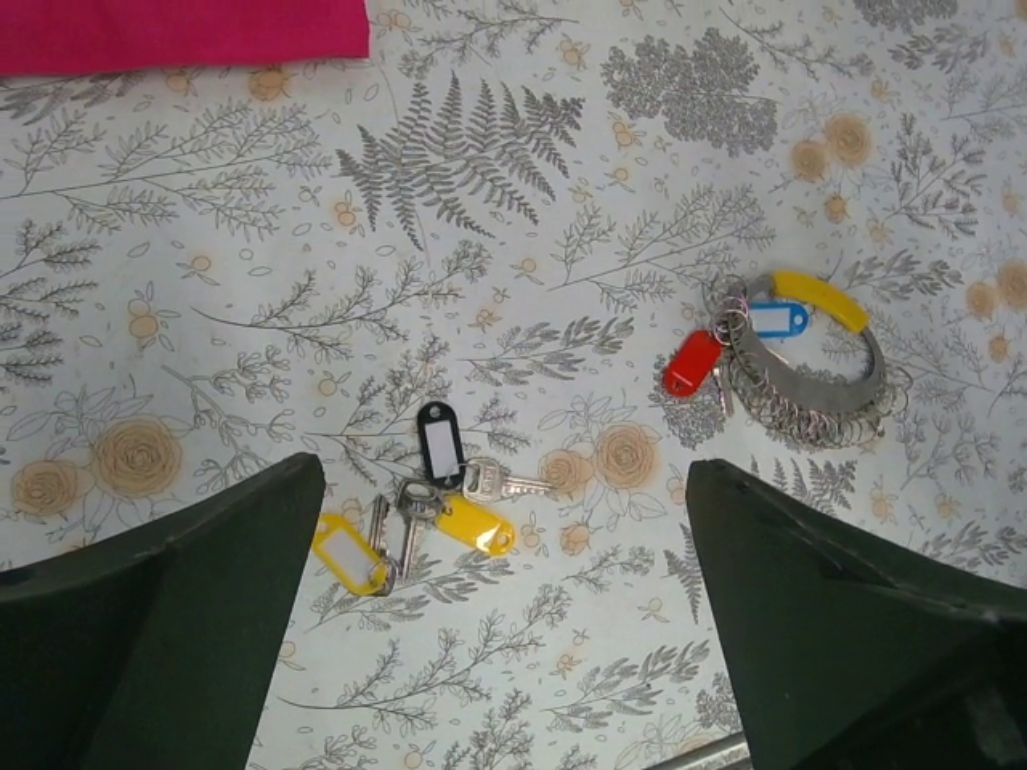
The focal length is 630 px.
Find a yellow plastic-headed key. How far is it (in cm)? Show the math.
Position in the image: (483, 530)
Edges: (444, 510), (513, 545)
Size in pixels = √((513 − 444)² + (545 − 510)²) = 77 px
Actual size ≈ 4.4 cm
Depth = focal length × actual size / size in pixels = 630 × 4.4 / 77 = 36.0 cm
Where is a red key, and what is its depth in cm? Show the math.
Position in the image: (690, 368)
Edges: (670, 394), (712, 335)
Size in pixels = √((712 − 670)² + (394 − 335)²) = 72 px
Actual size ≈ 4.7 cm
Depth = focal length × actual size / size in pixels = 630 × 4.7 / 72 = 41.1 cm
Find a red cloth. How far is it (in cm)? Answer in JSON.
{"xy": [48, 36], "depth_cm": 29.2}
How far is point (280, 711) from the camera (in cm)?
31.0
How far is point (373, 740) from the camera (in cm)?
32.1
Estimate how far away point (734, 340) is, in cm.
39.2
